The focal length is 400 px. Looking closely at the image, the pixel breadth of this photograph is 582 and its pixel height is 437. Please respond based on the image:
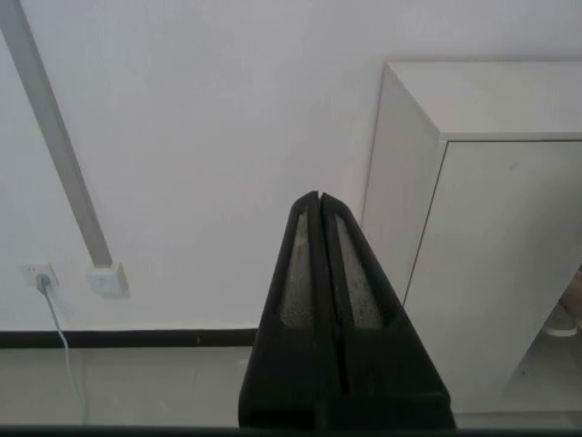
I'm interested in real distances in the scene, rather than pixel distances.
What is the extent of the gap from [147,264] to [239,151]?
33.2 centimetres

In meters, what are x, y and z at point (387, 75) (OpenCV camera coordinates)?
(0.142, -0.210, 0.591)

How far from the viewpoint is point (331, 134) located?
67.7 cm

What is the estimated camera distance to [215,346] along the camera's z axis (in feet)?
3.244

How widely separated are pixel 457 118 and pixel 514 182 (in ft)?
0.312

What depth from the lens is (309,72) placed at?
2.021 feet

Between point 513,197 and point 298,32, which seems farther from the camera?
point 298,32

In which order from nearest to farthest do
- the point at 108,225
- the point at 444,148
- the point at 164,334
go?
the point at 444,148 → the point at 108,225 → the point at 164,334

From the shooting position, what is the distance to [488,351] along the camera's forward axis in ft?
2.157

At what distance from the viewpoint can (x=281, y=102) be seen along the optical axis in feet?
2.106

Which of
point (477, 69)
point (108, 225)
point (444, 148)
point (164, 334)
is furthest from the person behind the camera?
point (164, 334)

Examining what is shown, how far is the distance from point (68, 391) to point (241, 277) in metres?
0.498

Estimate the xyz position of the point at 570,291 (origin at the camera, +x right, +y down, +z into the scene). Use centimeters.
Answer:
(51.7, 13.6, 73.6)

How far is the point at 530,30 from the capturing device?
1.972 feet

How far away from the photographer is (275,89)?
628 mm

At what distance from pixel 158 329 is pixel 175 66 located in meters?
0.628

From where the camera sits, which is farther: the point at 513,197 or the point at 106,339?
the point at 106,339

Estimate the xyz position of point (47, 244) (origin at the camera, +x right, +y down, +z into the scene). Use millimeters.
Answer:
(-486, 52, 787)

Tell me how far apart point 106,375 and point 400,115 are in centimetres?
87.9

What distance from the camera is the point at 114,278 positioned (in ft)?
2.703

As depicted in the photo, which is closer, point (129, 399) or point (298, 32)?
point (298, 32)

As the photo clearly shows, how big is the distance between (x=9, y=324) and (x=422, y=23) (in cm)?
107.3

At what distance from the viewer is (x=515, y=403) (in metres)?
0.813
